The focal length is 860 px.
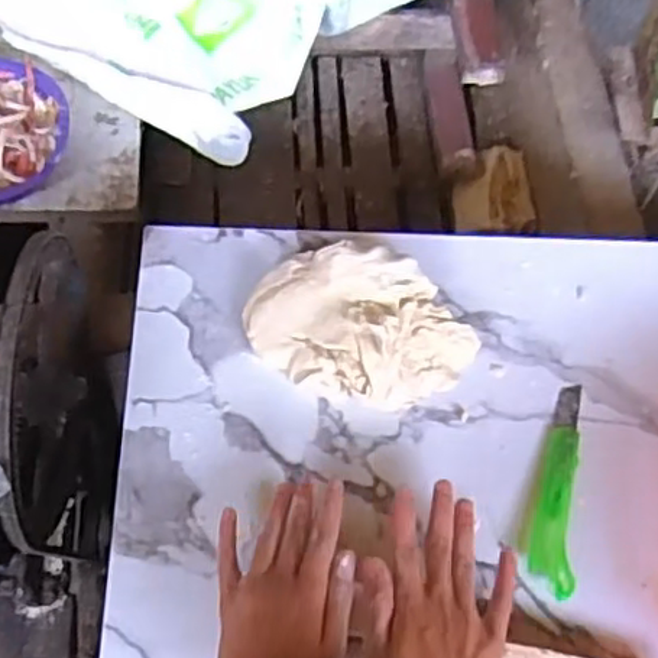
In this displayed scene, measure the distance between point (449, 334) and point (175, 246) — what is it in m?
0.26

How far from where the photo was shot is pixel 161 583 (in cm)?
64.3

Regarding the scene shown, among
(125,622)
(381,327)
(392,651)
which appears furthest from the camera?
(381,327)

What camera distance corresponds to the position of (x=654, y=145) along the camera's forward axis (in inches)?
44.85

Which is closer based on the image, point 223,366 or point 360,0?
point 223,366

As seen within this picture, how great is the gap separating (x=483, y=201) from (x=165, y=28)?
0.51 metres

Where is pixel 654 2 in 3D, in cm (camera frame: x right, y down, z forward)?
(40.7, -40.8, 114.4)

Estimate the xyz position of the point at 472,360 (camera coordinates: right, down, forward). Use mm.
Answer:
(123, 29, 758)

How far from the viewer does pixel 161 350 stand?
0.74 meters

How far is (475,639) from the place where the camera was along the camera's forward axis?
0.59 meters

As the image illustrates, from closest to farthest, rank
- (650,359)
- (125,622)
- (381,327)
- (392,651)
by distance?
(392,651)
(125,622)
(381,327)
(650,359)

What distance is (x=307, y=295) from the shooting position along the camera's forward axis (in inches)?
28.68

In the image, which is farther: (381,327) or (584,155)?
(584,155)

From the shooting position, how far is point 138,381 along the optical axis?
720 millimetres

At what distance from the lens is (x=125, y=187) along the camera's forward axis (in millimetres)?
1062

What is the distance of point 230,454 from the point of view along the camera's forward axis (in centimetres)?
69.7

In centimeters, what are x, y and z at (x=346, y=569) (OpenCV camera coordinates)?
(1.2, 17.1, 60.4)

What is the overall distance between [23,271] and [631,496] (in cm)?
50.3

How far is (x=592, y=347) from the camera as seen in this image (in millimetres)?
776

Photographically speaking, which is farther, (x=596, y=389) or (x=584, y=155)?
(x=584, y=155)

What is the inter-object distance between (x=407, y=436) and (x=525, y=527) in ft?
0.39

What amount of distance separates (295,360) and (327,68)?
84.2 cm

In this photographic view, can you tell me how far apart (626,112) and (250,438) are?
72.7 cm
